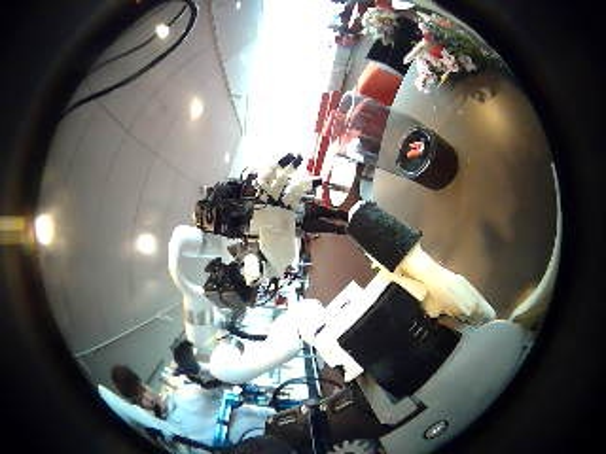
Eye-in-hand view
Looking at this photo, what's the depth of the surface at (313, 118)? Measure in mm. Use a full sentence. In this image, the depth of the surface at (313, 118) is roughly 4211mm.
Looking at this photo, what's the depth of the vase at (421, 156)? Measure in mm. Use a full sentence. In this image, the depth of the vase at (421, 156) is roughly 201mm.
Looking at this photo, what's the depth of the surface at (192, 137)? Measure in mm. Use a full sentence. In this image, the depth of the surface at (192, 137) is roughly 1905mm.
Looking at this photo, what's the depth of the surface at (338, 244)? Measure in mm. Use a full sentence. In this image, the depth of the surface at (338, 244) is roughly 2816mm.
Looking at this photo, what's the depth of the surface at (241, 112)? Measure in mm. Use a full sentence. In this image, the depth of the surface at (241, 112) is roughly 3355mm.
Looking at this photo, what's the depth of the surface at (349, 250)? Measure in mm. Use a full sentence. In this image, the depth of the surface at (349, 250) is roughly 2283mm.
